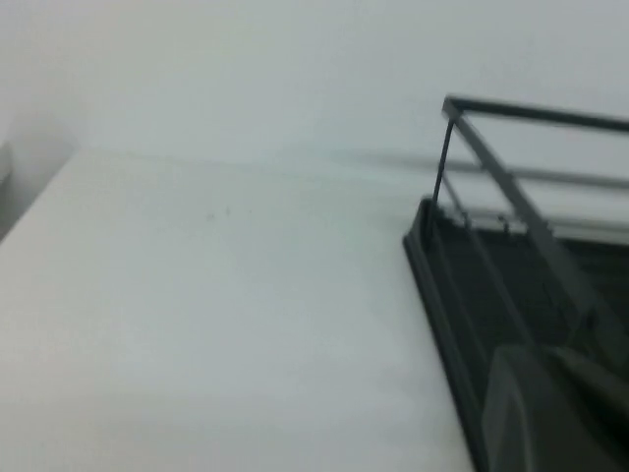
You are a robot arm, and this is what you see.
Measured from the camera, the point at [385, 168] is 592 mm away.
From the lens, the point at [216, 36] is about 524 mm away.
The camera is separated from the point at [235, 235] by 483 mm.
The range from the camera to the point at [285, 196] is 557 mm.
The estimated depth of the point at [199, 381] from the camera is 338 mm.
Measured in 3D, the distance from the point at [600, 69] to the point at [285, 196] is 302 mm.
